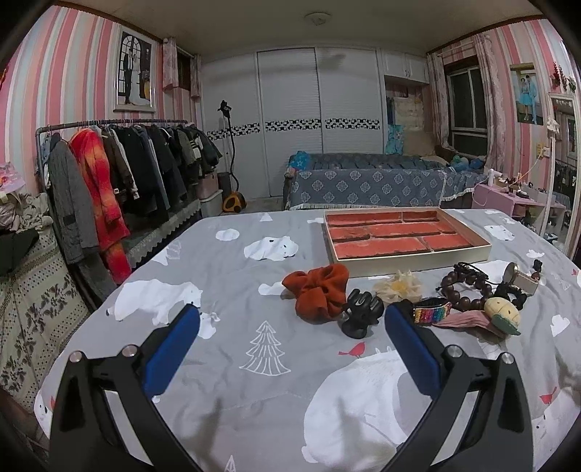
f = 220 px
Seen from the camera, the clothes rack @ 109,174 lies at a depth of 89.5 centimetres.
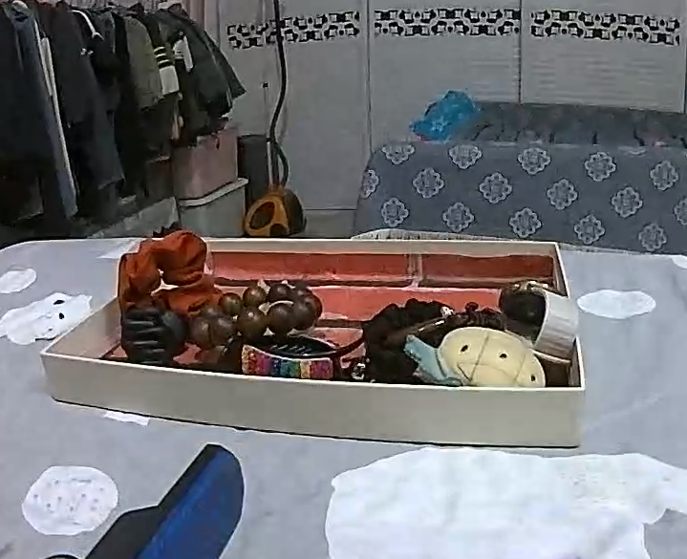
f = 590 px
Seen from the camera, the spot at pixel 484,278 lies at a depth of 48.9 centimetres.
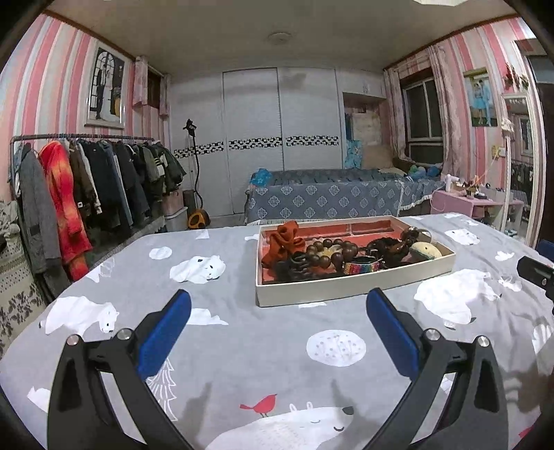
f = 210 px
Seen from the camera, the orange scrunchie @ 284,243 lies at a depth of 32.7 centimetres.
